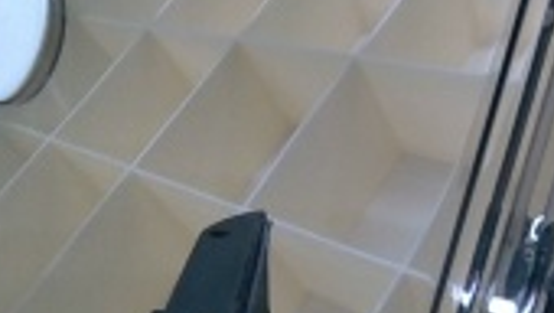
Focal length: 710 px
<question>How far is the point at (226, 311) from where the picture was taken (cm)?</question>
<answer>Roughly 7.8 centimeters.</answer>
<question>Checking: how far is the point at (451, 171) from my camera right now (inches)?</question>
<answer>Roughly 9.5 inches.</answer>
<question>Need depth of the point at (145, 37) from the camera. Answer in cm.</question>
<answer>Roughly 30.6 centimeters.</answer>
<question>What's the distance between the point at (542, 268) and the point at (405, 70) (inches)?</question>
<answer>Roughly 5.5 inches.</answer>
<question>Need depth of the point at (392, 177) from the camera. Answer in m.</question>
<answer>Roughly 0.250 meters.</answer>
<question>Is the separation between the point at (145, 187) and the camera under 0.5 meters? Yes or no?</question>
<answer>Yes.</answer>
